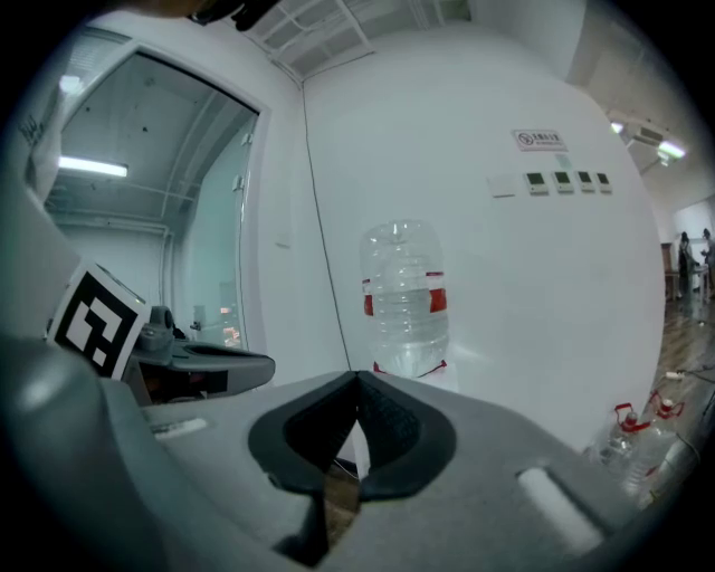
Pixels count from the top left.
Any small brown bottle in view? no
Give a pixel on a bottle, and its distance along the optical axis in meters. (406, 295), 0.407m
